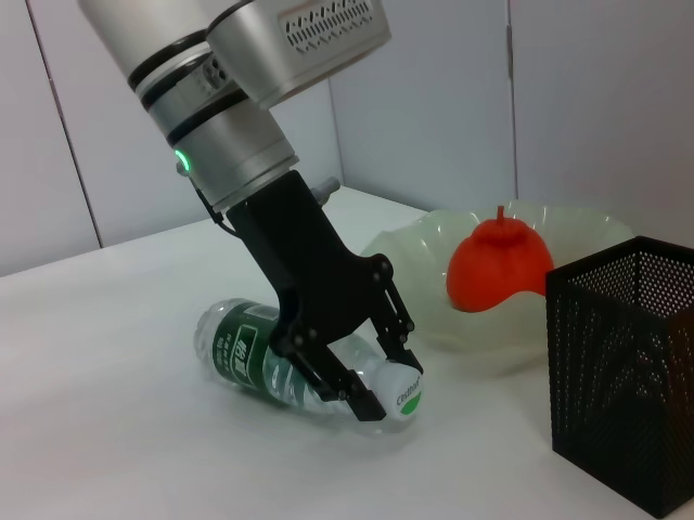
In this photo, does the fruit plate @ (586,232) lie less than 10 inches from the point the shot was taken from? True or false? False
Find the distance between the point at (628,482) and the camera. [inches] 13.0 inches
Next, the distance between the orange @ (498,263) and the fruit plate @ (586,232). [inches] 3.8 inches
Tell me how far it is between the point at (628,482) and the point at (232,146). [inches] 10.2 inches
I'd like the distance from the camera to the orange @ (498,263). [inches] 20.3 inches
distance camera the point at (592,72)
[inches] 21.4 inches
